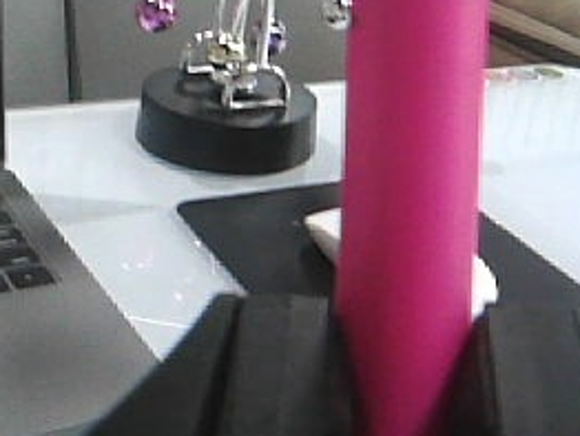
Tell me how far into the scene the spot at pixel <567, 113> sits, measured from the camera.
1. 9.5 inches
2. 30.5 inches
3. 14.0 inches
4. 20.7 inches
2
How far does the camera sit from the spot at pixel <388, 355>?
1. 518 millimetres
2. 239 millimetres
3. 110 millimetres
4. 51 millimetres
3
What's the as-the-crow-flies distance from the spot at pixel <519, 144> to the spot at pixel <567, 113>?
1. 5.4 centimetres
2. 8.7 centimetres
2
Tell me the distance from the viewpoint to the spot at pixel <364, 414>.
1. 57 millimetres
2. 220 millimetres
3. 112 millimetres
3
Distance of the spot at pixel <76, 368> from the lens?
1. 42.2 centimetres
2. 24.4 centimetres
1
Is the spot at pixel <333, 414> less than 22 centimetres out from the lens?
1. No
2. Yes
2
